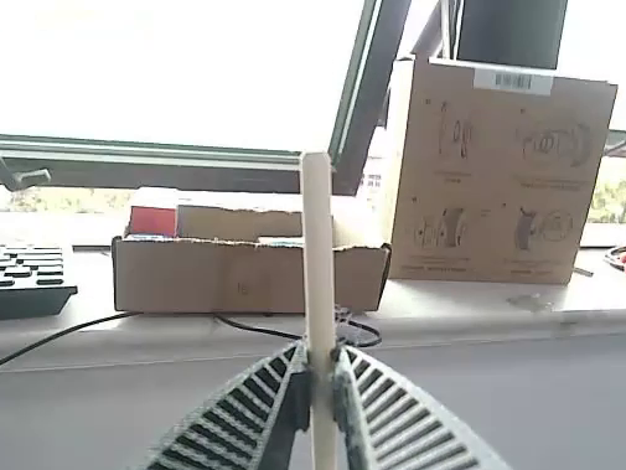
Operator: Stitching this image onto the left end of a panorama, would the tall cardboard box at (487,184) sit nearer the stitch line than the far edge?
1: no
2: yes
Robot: 2
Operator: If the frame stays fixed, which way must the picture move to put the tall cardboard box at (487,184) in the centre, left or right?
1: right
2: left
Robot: 2
